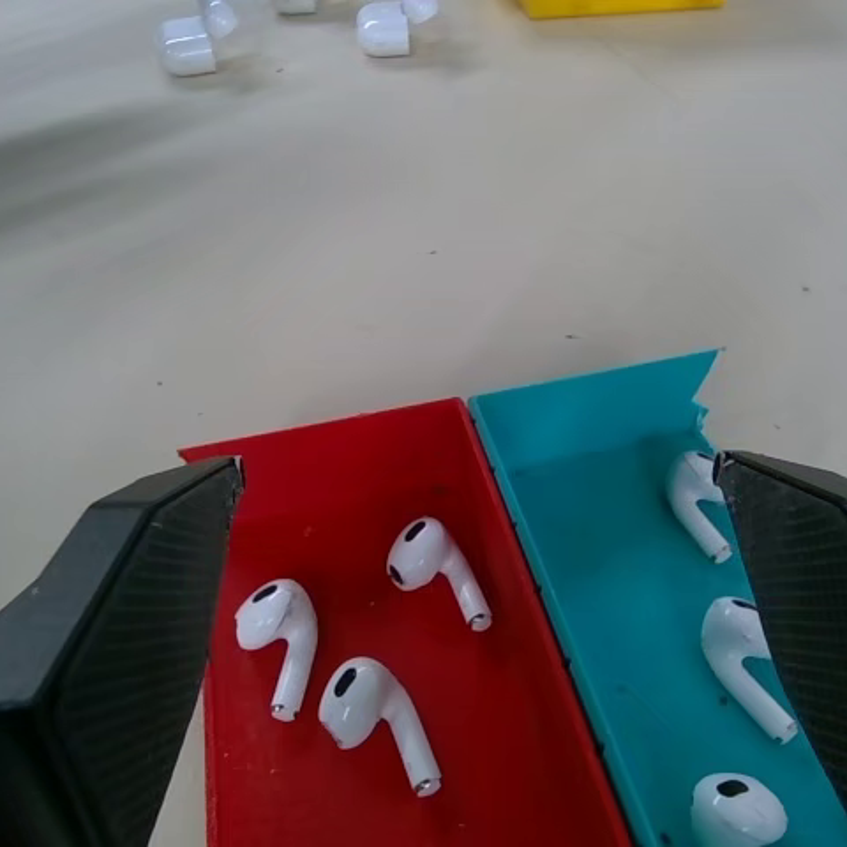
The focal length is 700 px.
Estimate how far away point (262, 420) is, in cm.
23.0
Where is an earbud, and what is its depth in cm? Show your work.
Location: (362, 696)
Opposite edges: (331, 675), (440, 784)
Span in pixels = √((440 - 331)² + (784 - 675)²) = 154 px
Actual span ≈ 3.3 cm
Distance = focal length · actual span / span in pixels = 700 · 3.3 / 154 = 15.0 cm
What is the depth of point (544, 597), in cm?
14.9
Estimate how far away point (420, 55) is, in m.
0.447
